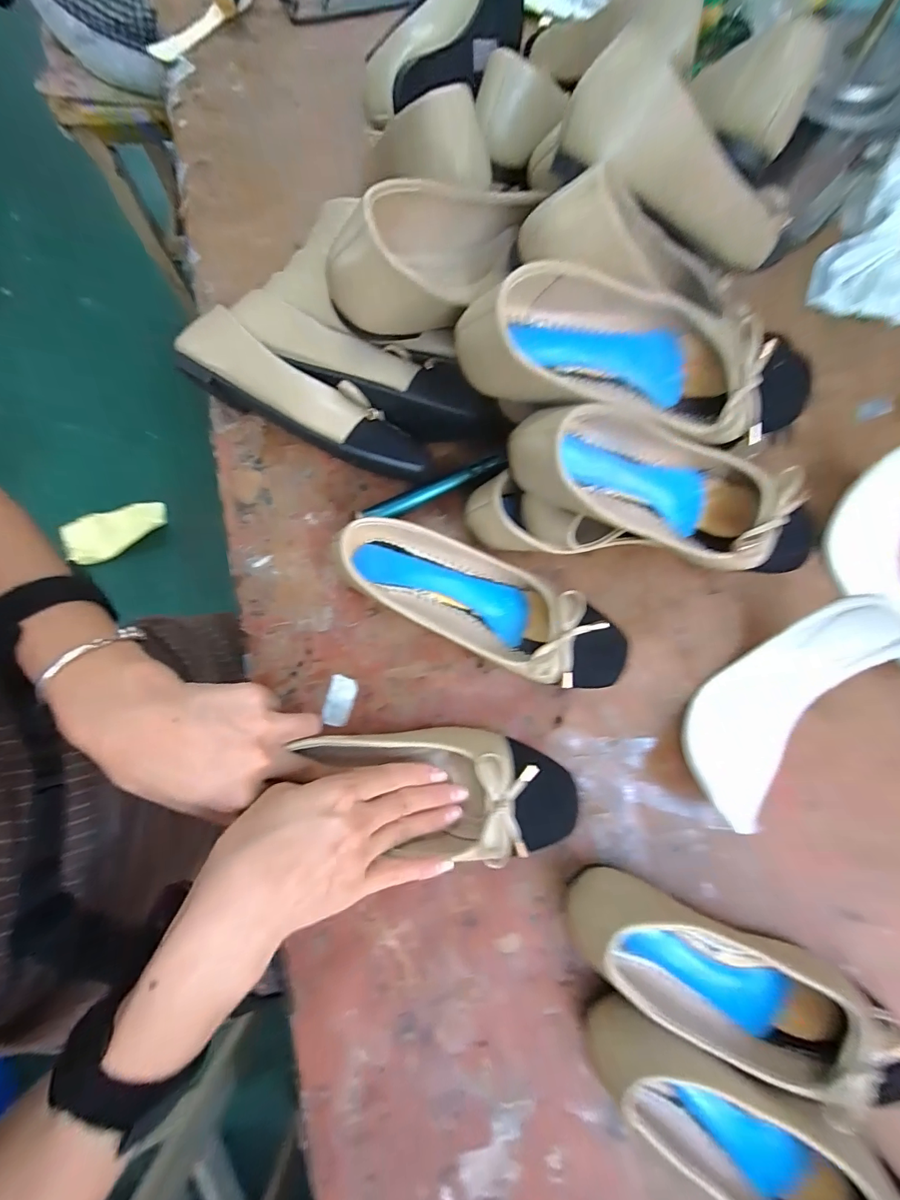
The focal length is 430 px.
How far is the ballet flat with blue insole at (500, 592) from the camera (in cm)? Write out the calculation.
Endpoints: (337, 542), (623, 667)
Physical size ≈ 24.9 cm
Apparent size = sqrt((623 - 337)^2 + (667 - 542)^2) = 312 px
Distance from the camera = focal length * physical size / apparent size = 430 * 24.9 / 312 = 34.3 cm
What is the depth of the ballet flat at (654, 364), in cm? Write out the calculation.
Endpoints: (458, 319), (809, 391)
Physical size ≈ 23.3 cm
Apparent size = sqrt((809 - 458)^2 + (391 - 319)^2) = 358 px
Distance from the camera = focal length * physical size / apparent size = 430 * 23.3 / 358 = 28.0 cm
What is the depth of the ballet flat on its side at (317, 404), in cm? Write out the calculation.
Endpoints: (184, 331), (424, 476)
Physical size ≈ 23.7 cm
Apparent size = sqrt((424 - 184)^2 + (476 - 331)^2) = 280 px
Distance from the camera = focal length * physical size / apparent size = 430 * 23.7 / 280 = 36.4 cm
